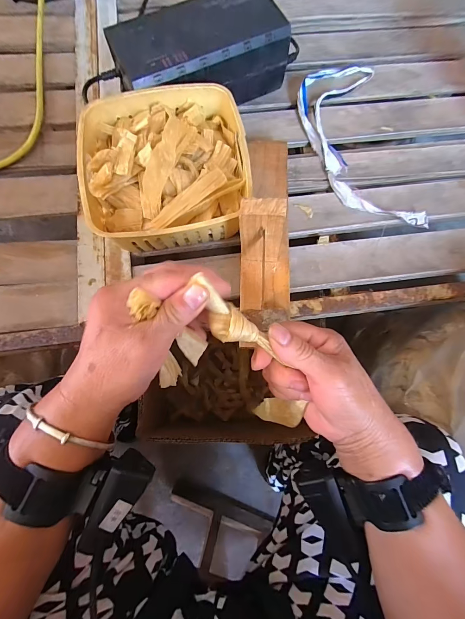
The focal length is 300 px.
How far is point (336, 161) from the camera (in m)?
0.419
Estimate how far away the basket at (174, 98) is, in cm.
37.2
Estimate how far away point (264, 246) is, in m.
0.308
